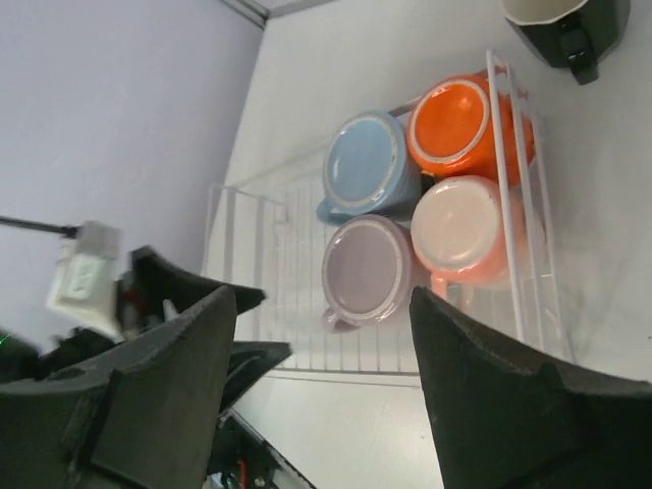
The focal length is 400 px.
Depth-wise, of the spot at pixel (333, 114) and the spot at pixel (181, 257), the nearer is the spot at pixel (333, 114).
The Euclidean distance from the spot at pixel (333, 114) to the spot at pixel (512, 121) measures 34.9 centimetres.
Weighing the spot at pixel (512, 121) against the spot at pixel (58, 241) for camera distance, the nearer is the spot at pixel (512, 121).
